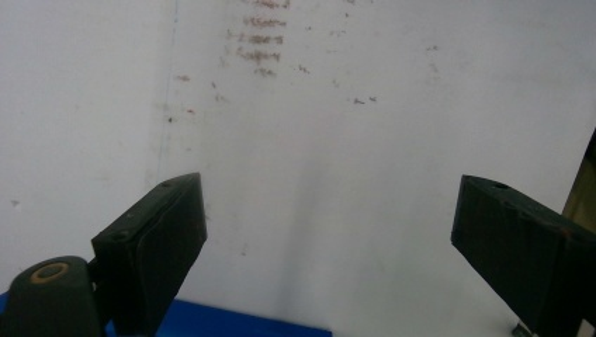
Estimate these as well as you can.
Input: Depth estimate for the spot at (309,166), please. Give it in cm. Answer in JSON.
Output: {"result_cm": 22.4}
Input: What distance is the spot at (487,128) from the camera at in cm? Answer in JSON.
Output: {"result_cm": 21.2}
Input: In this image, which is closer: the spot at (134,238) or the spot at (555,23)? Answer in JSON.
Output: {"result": "spot at (134,238)"}
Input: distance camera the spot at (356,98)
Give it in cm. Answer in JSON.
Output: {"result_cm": 21.4}
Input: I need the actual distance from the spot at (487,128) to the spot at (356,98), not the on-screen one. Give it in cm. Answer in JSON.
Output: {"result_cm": 9.4}
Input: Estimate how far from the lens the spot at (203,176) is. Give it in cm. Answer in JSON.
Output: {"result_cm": 23.1}
